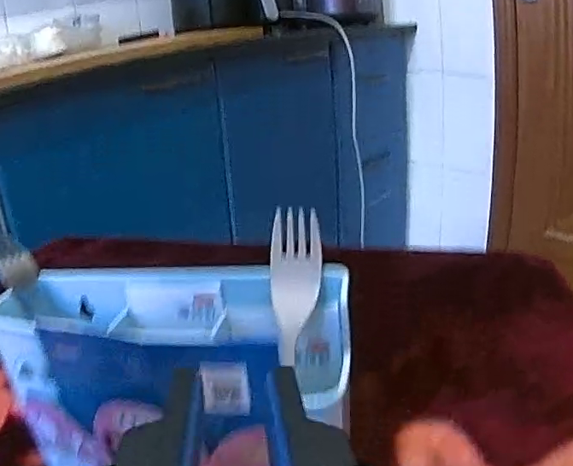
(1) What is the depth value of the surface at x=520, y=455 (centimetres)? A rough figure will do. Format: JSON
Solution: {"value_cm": 28}
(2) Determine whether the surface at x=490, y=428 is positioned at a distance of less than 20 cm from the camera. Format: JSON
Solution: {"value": false}
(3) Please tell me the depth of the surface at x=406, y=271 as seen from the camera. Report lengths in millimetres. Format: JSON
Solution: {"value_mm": 492}
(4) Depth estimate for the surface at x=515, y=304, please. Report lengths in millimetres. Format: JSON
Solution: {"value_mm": 425}
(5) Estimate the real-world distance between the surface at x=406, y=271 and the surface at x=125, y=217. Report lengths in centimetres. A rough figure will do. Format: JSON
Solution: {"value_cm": 58}
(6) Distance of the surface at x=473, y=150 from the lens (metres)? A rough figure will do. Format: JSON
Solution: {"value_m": 1.51}
